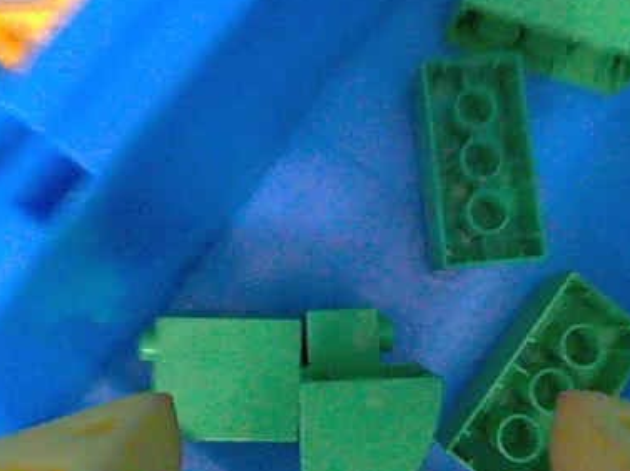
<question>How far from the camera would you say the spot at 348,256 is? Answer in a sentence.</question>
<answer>The range from the camera to the spot at 348,256 is 0.211 metres.</answer>
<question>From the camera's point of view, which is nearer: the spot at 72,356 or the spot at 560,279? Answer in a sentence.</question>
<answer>In the comparison between the spot at 72,356 and the spot at 560,279, the closer to the camera is the spot at 72,356.</answer>
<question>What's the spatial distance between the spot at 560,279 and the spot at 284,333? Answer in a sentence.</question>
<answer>The vector from the spot at 560,279 to the spot at 284,333 has a length of 0.084 metres.</answer>
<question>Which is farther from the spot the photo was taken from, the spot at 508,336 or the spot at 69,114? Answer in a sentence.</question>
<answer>Between the spot at 508,336 and the spot at 69,114, the object deeper in the scene is the spot at 508,336.</answer>
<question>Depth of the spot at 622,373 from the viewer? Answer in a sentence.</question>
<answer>Measured from the camera, the spot at 622,373 is 0.189 metres away.</answer>
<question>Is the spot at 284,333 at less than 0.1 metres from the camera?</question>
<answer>No.</answer>
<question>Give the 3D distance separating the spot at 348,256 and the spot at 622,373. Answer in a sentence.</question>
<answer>A straight line from the spot at 348,256 to the spot at 622,373 would be 0.089 metres long.</answer>
